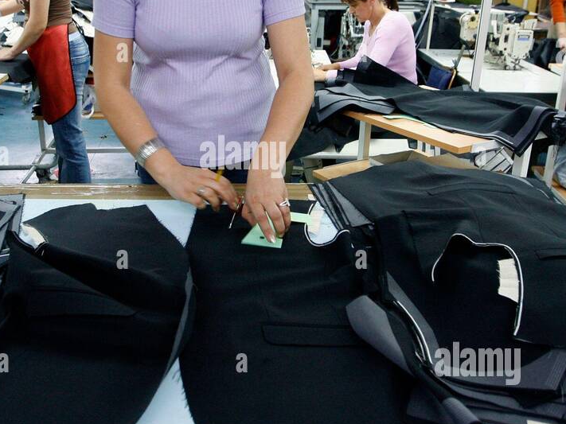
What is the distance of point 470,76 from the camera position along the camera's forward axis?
3.13 m

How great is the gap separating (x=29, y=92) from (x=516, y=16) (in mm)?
3598

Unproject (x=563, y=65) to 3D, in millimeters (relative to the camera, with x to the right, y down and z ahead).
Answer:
(1224, -644, 2780)

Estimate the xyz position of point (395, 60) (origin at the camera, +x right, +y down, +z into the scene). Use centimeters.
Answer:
(59, -80, 328)

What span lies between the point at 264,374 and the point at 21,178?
339 cm

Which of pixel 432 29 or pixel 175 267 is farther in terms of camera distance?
pixel 432 29

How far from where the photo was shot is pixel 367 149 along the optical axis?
2549 mm

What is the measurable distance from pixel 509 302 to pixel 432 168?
1.73 ft

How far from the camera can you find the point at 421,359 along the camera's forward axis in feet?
2.88

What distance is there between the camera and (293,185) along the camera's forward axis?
158 centimetres

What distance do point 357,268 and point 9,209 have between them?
0.70 metres

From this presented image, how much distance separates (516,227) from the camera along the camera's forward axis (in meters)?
1.00

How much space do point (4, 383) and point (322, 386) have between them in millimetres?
433

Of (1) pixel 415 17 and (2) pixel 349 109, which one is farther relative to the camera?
(1) pixel 415 17

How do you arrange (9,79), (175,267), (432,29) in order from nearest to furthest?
(175,267)
(9,79)
(432,29)

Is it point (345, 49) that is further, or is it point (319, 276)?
point (345, 49)

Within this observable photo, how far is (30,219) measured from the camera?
49.4 inches

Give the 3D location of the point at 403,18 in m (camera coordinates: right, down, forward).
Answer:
(0.62, -1.00, 3.22)

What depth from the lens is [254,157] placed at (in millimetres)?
1205

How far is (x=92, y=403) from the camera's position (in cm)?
80

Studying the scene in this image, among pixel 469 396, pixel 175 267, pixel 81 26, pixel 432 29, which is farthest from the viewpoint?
pixel 432 29

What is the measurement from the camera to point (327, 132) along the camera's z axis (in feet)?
8.98

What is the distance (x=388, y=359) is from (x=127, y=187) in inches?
33.1
